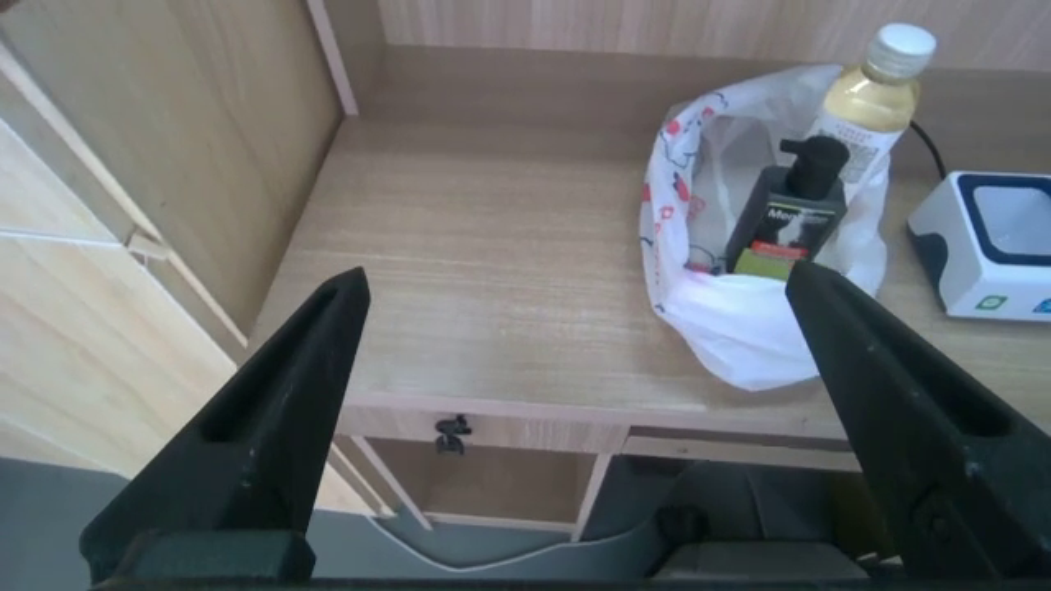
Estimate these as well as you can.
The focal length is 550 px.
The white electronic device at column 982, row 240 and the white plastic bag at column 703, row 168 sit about 23.0 cm from each other.
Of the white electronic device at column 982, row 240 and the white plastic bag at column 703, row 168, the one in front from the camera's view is the white electronic device.
